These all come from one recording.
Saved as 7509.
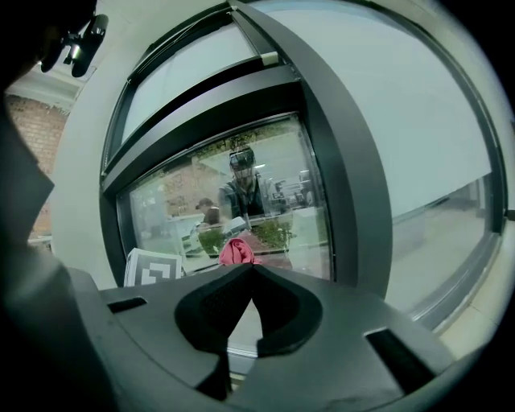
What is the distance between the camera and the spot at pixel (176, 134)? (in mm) The camera sees the spot at pixel (176, 134) at a depth of 228 mm.
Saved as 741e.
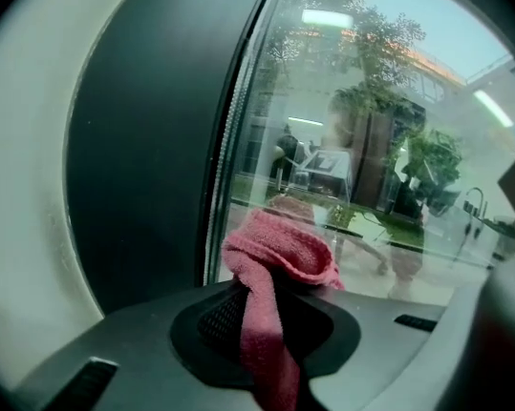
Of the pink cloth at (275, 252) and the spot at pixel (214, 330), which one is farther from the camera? Given the spot at pixel (214, 330) and the pink cloth at (275, 252), the farther one from the lens is the pink cloth at (275, 252).
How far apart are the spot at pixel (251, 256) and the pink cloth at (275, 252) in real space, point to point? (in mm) Measured in 3D, the distance from the spot at pixel (251, 256) to the pink cloth at (275, 252) is 17 mm.
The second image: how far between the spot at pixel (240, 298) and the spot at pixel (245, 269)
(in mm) The straight-line distance between the spot at pixel (240, 298) and the spot at pixel (245, 269) is 19 mm.
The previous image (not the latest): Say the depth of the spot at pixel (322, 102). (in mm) The range from the camera to the spot at pixel (322, 102) is 126 mm.
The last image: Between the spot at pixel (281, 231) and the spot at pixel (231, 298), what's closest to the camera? Comparing the spot at pixel (281, 231) and the spot at pixel (231, 298), the smaller distance from the camera belongs to the spot at pixel (231, 298).
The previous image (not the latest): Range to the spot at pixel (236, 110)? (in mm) Along the camera's viewing axis, the spot at pixel (236, 110) is 204 mm out.
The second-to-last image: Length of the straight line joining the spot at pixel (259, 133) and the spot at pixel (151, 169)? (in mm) The spot at pixel (259, 133) and the spot at pixel (151, 169) are 383 mm apart.
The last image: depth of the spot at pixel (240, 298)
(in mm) By my estimate, the spot at pixel (240, 298) is 79 mm from the camera.
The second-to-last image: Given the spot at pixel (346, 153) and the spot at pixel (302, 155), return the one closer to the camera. Between the spot at pixel (346, 153) and the spot at pixel (302, 155), the one closer to the camera is the spot at pixel (346, 153).
